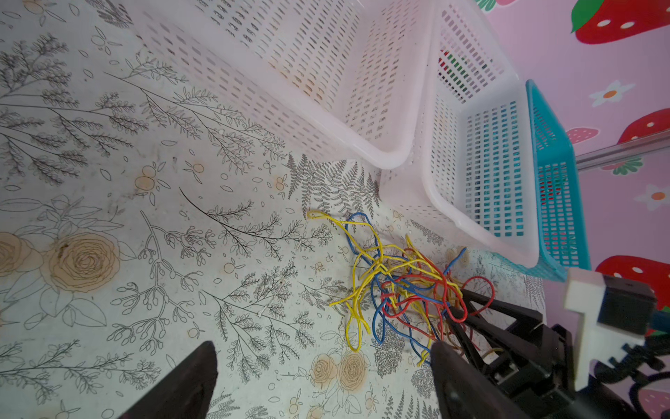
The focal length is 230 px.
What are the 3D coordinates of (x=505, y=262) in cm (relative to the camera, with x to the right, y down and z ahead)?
(38.6, 8.4, 50.1)

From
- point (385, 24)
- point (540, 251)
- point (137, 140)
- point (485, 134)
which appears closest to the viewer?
point (137, 140)

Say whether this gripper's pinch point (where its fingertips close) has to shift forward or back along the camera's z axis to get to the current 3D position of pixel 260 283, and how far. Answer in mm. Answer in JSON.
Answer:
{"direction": "forward", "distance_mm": 133}

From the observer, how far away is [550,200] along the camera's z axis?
22.03 inches

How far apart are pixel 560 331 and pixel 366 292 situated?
207mm

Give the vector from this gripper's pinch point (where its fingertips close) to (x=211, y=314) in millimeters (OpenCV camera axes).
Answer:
(-97, 25, 108)

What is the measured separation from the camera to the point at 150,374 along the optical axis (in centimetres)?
17.5

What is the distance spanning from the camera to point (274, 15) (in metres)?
0.28

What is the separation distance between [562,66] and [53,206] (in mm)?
780

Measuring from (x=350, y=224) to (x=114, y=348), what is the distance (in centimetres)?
23.9

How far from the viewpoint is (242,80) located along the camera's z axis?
0.18 meters

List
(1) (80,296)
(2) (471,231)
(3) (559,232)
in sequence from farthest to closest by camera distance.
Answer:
(3) (559,232) → (2) (471,231) → (1) (80,296)

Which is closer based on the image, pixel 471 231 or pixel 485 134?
pixel 471 231

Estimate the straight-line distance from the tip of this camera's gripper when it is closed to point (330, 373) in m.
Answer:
0.19

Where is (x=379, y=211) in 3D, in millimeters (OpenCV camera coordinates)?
(75, -12, 329)

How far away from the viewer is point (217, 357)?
0.654ft

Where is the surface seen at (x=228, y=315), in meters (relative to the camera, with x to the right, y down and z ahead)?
(-0.086, 0.079, 0.208)

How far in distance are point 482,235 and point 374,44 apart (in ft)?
0.90

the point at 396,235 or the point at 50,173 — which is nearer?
the point at 50,173

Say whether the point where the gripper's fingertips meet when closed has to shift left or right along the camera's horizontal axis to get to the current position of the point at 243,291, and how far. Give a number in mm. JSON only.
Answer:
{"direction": "left", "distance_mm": 76}

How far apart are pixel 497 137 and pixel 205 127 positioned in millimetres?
480

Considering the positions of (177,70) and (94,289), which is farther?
(177,70)

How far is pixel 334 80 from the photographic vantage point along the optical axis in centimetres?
31.3

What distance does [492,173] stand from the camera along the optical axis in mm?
409

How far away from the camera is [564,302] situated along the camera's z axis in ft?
0.66

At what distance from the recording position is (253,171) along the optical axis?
0.791ft

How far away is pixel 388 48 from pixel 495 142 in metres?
0.28
